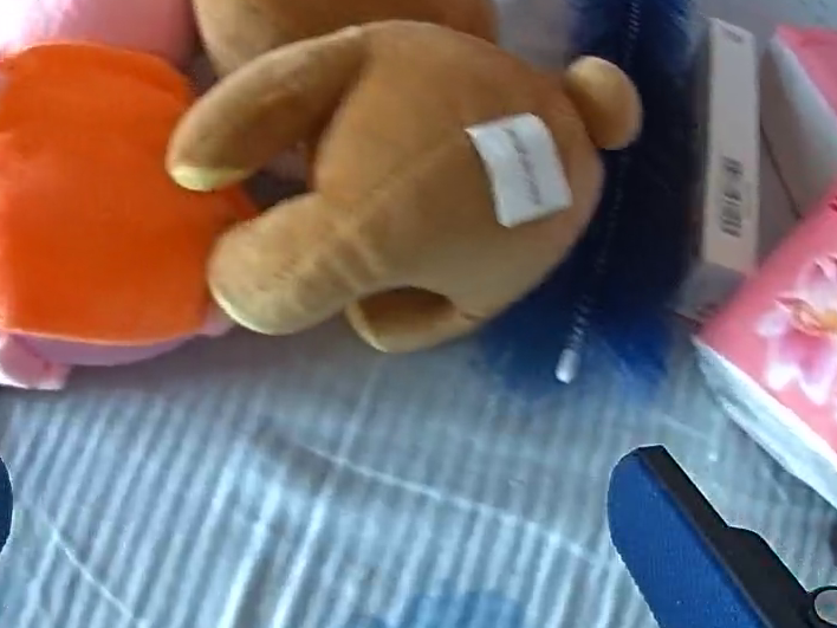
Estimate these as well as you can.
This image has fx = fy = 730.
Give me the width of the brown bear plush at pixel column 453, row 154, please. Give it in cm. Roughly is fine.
around 11cm
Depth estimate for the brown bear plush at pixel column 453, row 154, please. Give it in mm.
around 161mm
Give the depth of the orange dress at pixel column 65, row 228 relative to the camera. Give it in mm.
around 194mm
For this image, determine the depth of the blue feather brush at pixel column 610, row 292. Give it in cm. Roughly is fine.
around 22cm
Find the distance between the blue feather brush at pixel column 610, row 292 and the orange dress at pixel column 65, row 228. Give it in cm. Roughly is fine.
around 17cm
